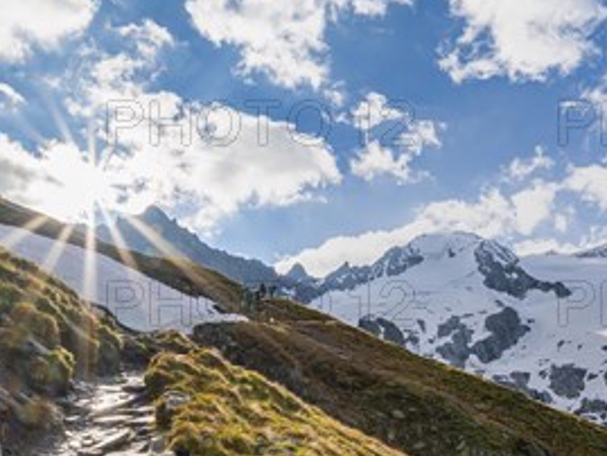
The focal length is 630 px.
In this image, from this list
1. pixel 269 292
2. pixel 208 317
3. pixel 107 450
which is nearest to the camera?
pixel 107 450

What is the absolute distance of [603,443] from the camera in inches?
1578

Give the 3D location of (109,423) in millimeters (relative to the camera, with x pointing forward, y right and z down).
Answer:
(17233, -5329, 5410)

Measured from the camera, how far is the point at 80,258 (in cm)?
4737

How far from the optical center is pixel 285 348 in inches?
1516

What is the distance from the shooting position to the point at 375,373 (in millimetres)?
36463

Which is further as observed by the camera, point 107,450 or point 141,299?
point 141,299

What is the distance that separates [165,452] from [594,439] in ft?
120

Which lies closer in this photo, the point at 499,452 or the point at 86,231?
the point at 499,452

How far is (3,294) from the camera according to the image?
22.3m

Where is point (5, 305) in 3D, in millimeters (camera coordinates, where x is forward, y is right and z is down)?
(21578, -10065, 2690)

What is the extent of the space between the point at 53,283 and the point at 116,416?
13018mm

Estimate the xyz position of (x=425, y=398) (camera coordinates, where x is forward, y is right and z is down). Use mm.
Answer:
(33326, 6625, 9280)

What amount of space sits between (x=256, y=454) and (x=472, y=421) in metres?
20.7

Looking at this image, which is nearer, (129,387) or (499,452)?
(129,387)

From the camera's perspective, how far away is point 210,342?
38.0 meters

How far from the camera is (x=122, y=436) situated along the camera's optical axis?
51.1 feet

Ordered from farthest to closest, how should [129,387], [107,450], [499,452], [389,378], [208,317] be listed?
[208,317] > [389,378] > [499,452] > [129,387] > [107,450]

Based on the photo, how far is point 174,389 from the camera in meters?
19.1

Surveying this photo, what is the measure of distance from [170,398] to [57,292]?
37.6ft

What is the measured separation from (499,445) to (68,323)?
20643 mm

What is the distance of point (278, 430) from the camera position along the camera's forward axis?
677 inches

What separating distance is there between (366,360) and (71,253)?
76.8 feet
